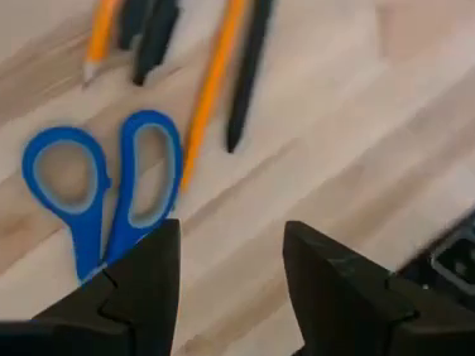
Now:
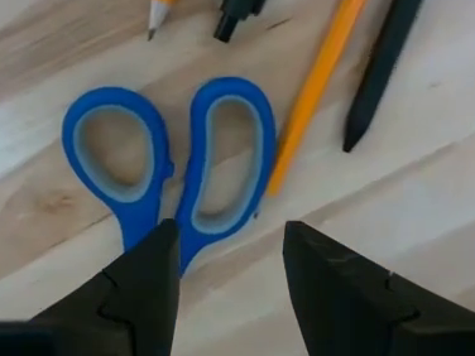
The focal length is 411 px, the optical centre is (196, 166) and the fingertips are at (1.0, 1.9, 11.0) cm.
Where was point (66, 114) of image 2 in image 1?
[25, 151]
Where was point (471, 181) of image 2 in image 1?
[311, 160]
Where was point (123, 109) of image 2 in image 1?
[73, 142]
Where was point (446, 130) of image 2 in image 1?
[291, 128]
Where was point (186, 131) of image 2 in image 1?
[117, 153]
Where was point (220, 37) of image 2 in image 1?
[137, 82]
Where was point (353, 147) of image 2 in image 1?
[233, 148]
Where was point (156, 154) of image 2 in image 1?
[99, 174]
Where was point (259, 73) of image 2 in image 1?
[165, 106]
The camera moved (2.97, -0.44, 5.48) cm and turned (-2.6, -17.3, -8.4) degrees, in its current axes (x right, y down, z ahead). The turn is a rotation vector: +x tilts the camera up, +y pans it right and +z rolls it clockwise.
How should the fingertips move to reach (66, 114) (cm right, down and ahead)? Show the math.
Same point in image 1: (25, 151)
Lens distortion: small
With the camera's turn undone = (25, 151) rotated by (2.6, 17.3, 8.4) degrees = (162, 120)
Shift in x = 162 − 66 = 96 px
Pixels from centre = 162 − 196 = -34 px
Depth = (focal length × move right − pixels from centre × move ahead) ÷ shift = (411 × 2.97 − (-34) × 5.48) ÷ 96 = (1220.67 − (-186.32)) ÷ 96 = 1406.99 ÷ 96 = 14.7 cm
Right of the camera = (x − centre x) × depth ÷ focal length = (66 − 196) × 14.7 ÷ 411 = -4.6 cm
Down from the camera = (y − centre y) × depth ÷ focal length = (114 − 166) × 14.7 ÷ 411 = -1.9 cm
Offset = (right, down, depth) − fingertips = (-4.6, -1.9, 14.7) − (1.0, 1.9, 11.0) = (-5.6, -3.8, 3.7) cm
Between the fingers? no
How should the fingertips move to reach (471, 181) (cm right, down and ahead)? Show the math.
Same point in image 1: (311, 160)
Lens distortion: small, but the parallax is too slight for a reliable depth
Depth by eye ≈ 18.2 cm
Right of the camera = (x − centre x) × depth ÷ focal length = (471 − 196) × 18.2 ÷ 411 = 12.2 cm
Down from the camera = (y − centre y) × depth ÷ focal length = (181 − 166) × 18.2 ÷ 411 = 0.7 cm
Offset = (right, down, depth) − fingertips = (12.2, 0.7, 18.2) − (1.0, 1.9, 11.0) = (11.2, -1.2, 7.2) cm
Between the fingers? no
